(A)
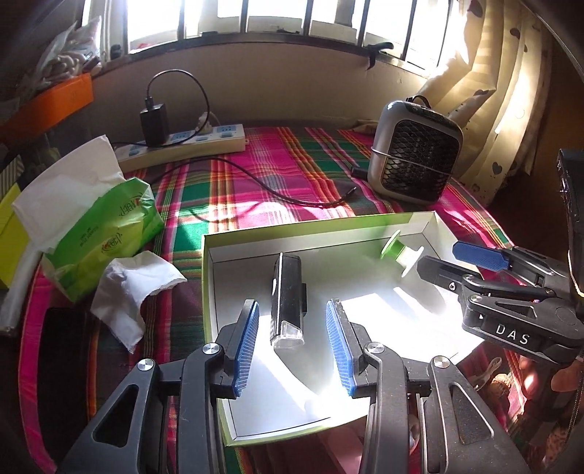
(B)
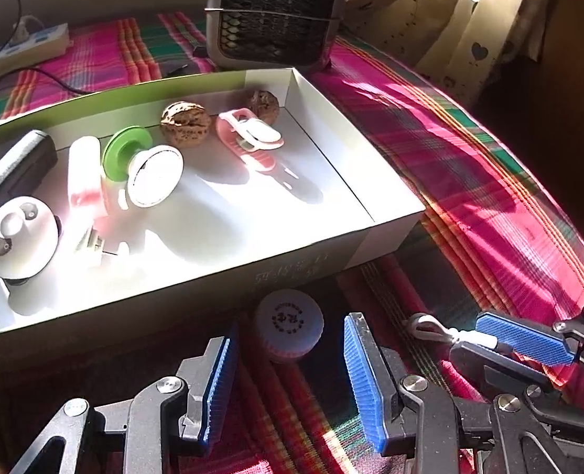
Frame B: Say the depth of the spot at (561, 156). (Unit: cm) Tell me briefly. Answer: 65.0 centimeters, roughly.
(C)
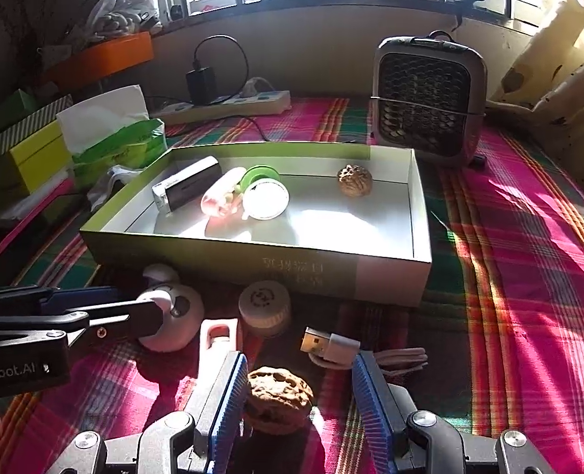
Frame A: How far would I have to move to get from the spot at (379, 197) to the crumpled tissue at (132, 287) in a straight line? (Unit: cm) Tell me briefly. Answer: ~29.3 centimeters
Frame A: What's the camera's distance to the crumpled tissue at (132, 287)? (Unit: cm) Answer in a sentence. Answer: I'd say 13.4 centimeters.
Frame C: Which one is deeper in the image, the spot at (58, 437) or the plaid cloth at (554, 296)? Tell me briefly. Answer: The plaid cloth at (554, 296).
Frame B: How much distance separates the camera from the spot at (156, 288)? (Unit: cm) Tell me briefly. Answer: About 9.5 centimeters from the camera.
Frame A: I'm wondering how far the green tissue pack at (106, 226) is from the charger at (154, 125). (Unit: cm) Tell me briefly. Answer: About 21.4 centimeters.
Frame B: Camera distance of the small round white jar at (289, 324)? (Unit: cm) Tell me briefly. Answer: 11.9 centimeters.
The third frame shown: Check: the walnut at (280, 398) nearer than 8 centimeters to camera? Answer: no
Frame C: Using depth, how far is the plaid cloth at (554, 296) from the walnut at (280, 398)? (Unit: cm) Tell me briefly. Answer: About 19.4 centimeters.
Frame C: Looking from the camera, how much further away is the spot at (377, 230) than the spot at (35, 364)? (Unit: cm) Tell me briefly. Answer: 14.7 centimeters farther.
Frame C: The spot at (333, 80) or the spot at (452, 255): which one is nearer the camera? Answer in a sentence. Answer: The spot at (452, 255) sits closer.
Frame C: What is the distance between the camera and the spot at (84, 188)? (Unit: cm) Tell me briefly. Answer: 33.2 centimeters.
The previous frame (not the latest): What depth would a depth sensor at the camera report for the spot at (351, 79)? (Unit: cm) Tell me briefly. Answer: Roughly 31.3 centimeters from the viewpoint.
